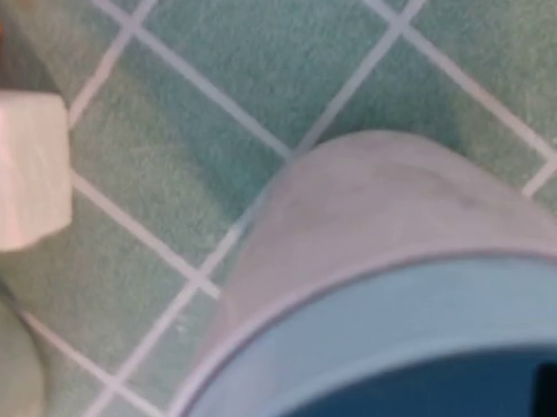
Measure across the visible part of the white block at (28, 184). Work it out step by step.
Real size ≈ 3.5 cm
Opposite edges: (28, 93), (28, 244)
Size in pixels = 244 - 93 = 151 px
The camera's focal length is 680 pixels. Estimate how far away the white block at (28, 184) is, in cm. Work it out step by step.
Distance from the camera = focal length × real size / size in pixels = 680 × 3.5 / 151 = 15.8 cm
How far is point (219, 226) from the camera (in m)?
0.181
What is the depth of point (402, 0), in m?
0.163
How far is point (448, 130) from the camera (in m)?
0.170
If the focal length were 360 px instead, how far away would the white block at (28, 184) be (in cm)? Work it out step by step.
Distance from the camera = focal length × real size / size in pixels = 360 × 3.5 / 151 = 8.3 cm
